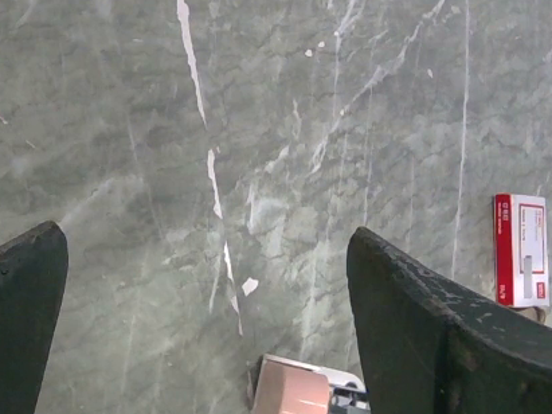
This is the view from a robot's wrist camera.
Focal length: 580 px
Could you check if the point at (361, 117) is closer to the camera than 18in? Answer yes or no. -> yes
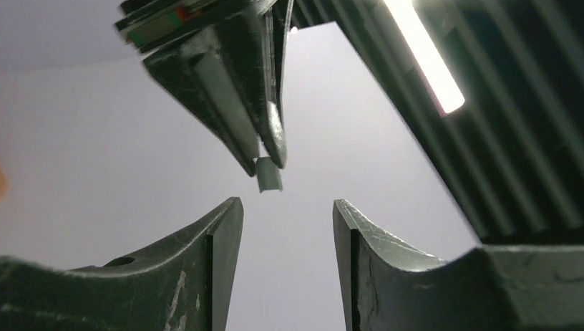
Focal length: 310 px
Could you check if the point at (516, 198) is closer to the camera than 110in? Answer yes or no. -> yes
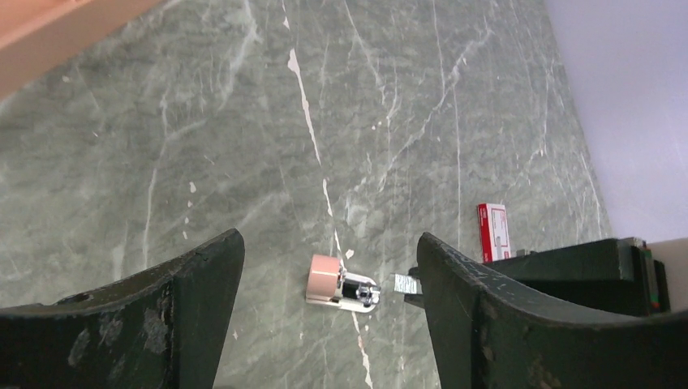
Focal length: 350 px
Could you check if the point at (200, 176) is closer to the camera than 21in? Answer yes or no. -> yes
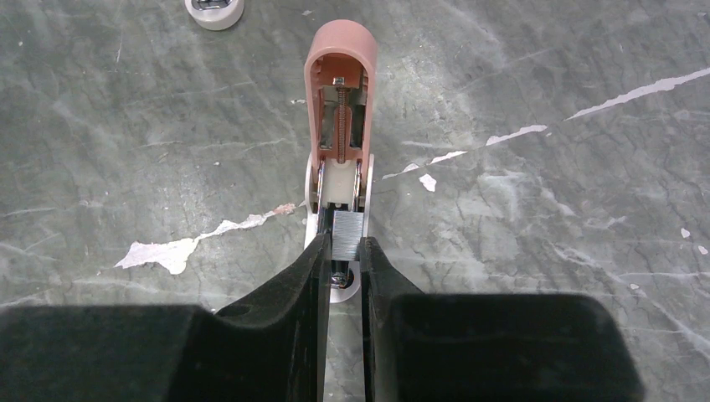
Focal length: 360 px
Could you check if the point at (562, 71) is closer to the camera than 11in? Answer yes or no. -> yes
